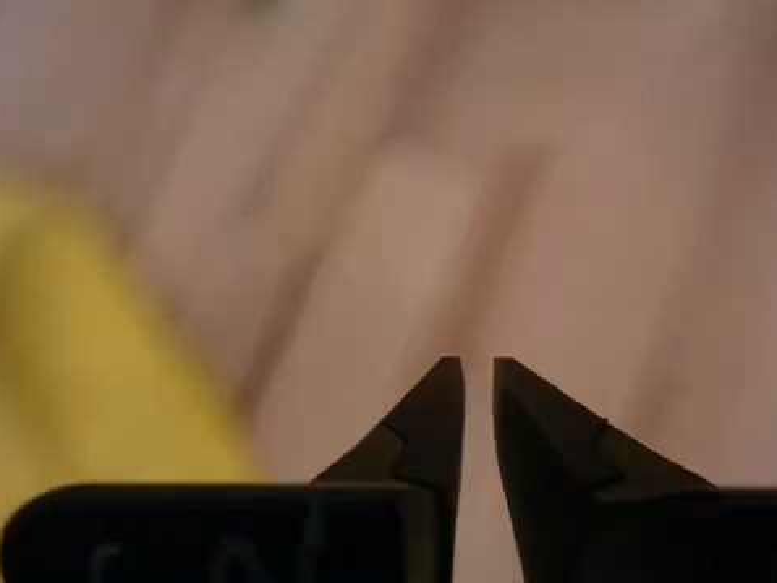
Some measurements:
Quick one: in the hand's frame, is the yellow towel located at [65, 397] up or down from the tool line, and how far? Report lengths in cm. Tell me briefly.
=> Shift 3.7 cm down.
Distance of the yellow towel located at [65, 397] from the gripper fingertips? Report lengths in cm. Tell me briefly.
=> roughly 15.3 cm
